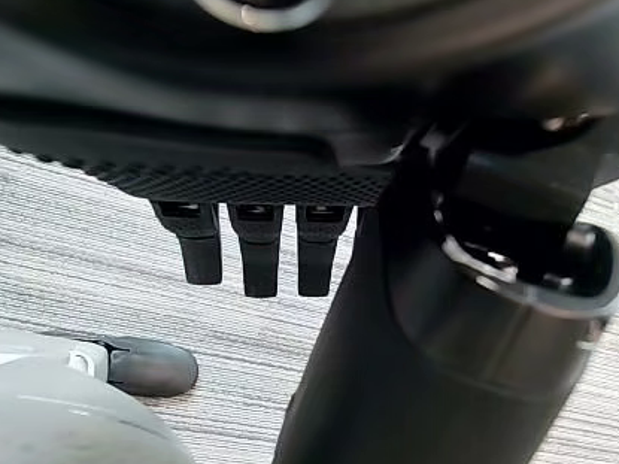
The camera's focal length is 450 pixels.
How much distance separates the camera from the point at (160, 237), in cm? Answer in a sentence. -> From the lens, the point at (160, 237) is about 58.5 cm away.
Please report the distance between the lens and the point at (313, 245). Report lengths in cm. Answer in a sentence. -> The point at (313, 245) lies at roughly 14.6 cm from the camera.
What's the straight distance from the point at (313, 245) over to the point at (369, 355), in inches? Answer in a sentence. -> The point at (313, 245) and the point at (369, 355) sit about 3.5 in from each other.
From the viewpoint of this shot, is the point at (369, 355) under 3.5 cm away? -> no
